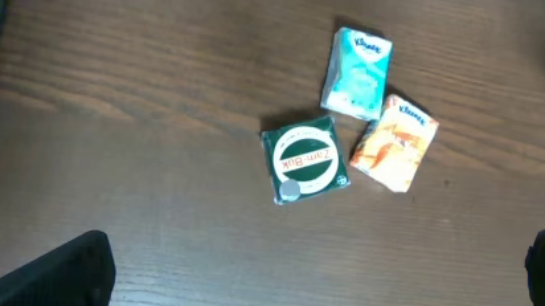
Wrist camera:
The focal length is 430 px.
[request] What is the real-world size of the tissue packet at (356,78) at its longest in inches?
[reply] 3.0 inches.
